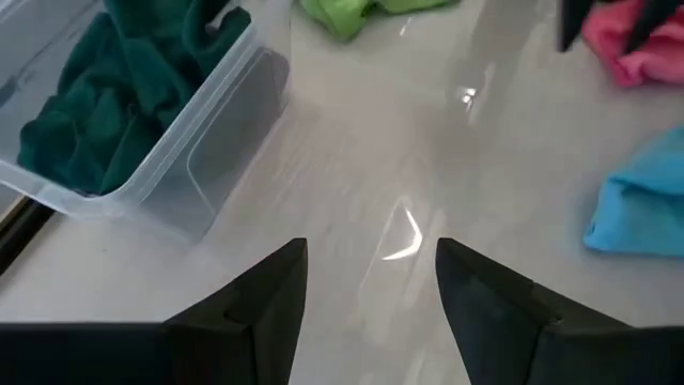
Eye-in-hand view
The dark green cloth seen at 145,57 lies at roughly 10 inches from the camera.
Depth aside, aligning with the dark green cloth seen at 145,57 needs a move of 6 inches to the left and 3 inches up.
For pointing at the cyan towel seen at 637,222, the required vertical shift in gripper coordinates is down.
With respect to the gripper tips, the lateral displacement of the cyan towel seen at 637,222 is 11 inches to the right.
